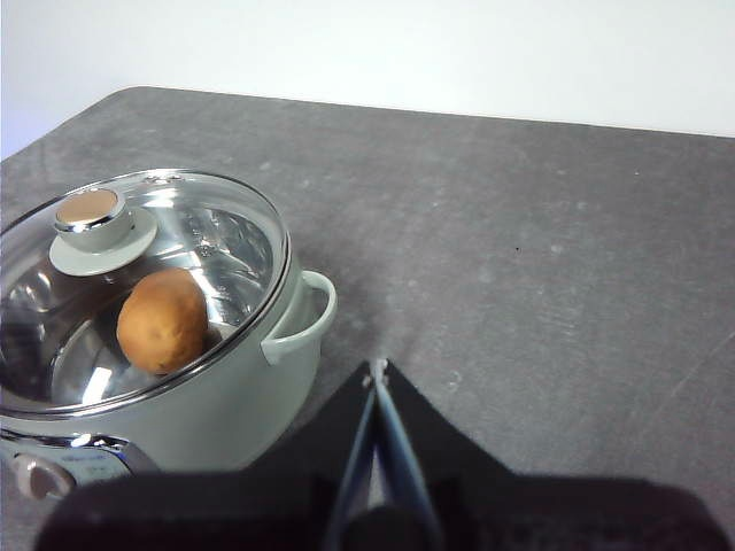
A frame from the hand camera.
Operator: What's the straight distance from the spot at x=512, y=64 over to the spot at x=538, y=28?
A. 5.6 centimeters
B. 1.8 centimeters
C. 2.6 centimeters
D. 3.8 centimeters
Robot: A
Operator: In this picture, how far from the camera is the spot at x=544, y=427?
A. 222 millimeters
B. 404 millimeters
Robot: B
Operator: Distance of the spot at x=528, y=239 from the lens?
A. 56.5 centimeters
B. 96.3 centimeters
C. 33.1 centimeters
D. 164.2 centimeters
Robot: A
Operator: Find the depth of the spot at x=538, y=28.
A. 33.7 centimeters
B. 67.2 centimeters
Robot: B
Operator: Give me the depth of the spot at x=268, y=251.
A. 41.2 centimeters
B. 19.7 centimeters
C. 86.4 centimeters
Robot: A
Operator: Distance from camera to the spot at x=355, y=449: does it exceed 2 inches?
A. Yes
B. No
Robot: A
